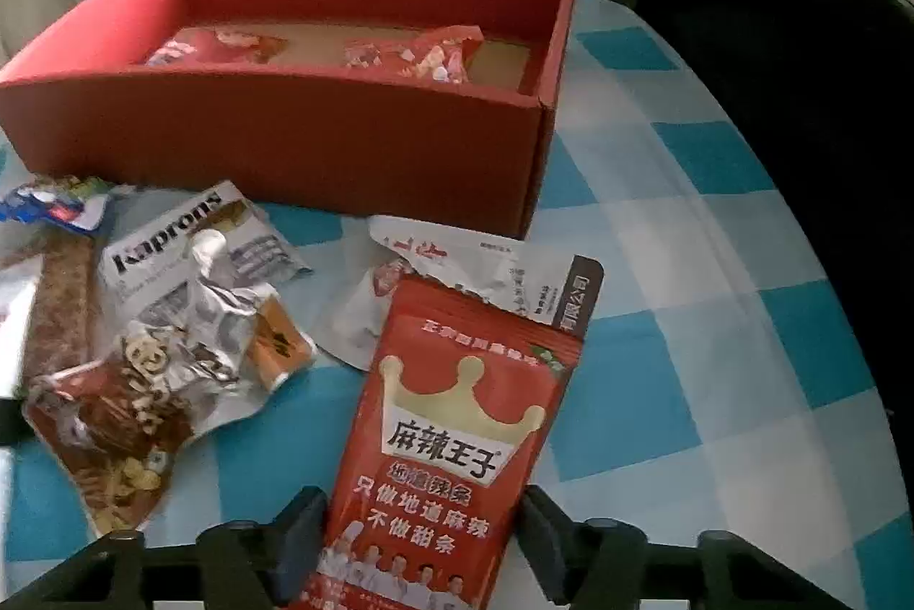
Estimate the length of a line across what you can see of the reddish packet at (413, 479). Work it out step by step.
Actual span: about 4.5 cm
Edge pixels: (343, 456), (512, 513)
Apparent span = sqrt((512 - 343)^2 + (513 - 456)^2) = 178 px
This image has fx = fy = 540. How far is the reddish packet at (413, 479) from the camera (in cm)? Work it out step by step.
Distance from the camera = focal length * actual span / apparent span = 540 * 4.5 / 178 = 13.7 cm
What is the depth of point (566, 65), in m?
0.28
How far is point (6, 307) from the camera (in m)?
0.16
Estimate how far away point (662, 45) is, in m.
0.29
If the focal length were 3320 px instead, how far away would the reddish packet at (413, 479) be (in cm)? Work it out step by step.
Distance from the camera = focal length * actual span / apparent span = 3320 * 4.5 / 178 = 83.9 cm
